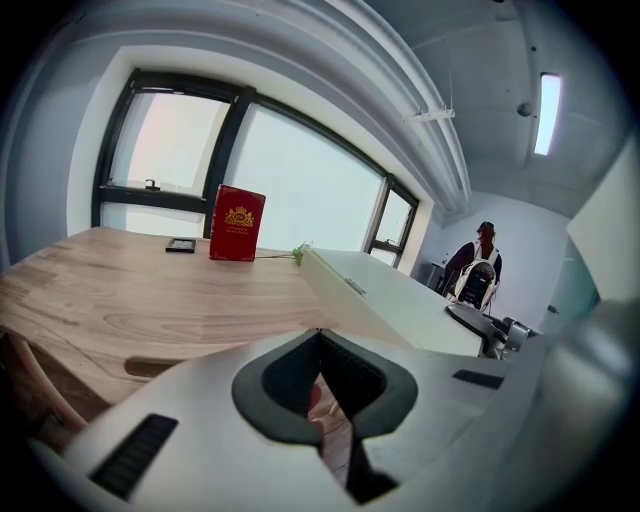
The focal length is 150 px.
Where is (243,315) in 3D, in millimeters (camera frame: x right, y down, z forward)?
(-165, 130, 299)

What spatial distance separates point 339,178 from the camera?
1.38 metres

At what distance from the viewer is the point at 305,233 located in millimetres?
1401

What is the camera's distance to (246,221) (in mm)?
530

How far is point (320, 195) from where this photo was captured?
1.34m

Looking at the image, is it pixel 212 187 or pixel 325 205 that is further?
pixel 325 205

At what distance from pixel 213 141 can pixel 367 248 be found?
1820 millimetres

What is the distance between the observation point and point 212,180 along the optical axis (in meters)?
0.80

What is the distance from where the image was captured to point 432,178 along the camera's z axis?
1.66 m

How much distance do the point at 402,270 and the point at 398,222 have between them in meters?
0.78

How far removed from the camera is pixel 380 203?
5.602 ft

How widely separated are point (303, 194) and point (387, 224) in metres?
1.31

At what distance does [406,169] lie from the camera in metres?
1.36

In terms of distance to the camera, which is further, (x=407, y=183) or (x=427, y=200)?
(x=427, y=200)

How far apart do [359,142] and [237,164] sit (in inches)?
42.28

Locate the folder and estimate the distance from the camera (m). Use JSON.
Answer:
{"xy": [237, 224], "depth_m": 0.515}

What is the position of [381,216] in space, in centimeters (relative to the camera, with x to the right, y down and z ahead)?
(76.8, -49.3, 175.3)

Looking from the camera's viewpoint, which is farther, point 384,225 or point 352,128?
point 384,225
